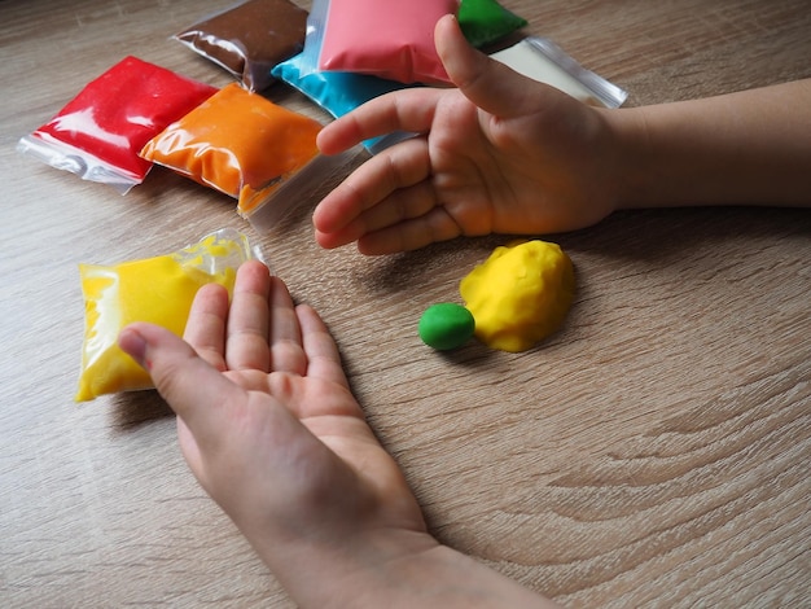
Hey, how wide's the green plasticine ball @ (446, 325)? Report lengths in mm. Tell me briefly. The green plasticine ball @ (446, 325) has a width of 21 millimetres.
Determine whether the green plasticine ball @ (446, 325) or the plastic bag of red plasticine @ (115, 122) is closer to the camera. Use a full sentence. Weighing the green plasticine ball @ (446, 325) against the plastic bag of red plasticine @ (115, 122) for camera distance, the nearer is the green plasticine ball.
